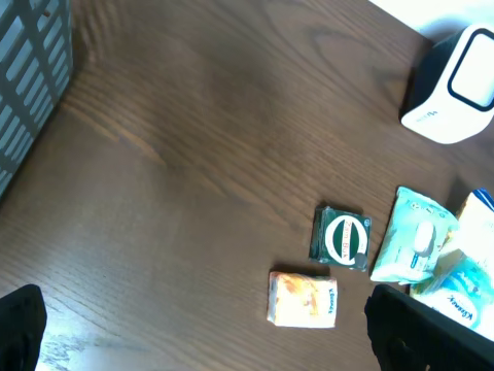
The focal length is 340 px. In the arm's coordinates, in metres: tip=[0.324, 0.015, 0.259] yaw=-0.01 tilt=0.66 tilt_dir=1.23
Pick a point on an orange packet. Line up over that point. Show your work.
Orange packet: pixel (304, 300)
Spot straight below the gripper: (138, 259)
Gap right in the image ≈ 0.173 m
Gap up in the image ≈ -0.041 m
Image right, in the arm's axes = (cos(yaw), sin(yaw)) = (cos(-0.01), sin(-0.01)) = (1.000, -0.010)
Image up, in the arm's axes = (-sin(yaw), cos(yaw)) = (0.010, 1.000)
Move = gap right × image right + gap up × image up = 0.173 × (1.000, -0.010) + (-0.041) × (0.010, 1.000) = (0.173, -0.043) m
New position = tip + move = (0.324, 0.015) + (0.173, -0.043) = (0.497, -0.028) m
Distance to move = √(0.173² + (-0.043)²) = 0.178 m
Lined up to begin with (within 0.02 m)? 0.178 ≥ 0.02, so no
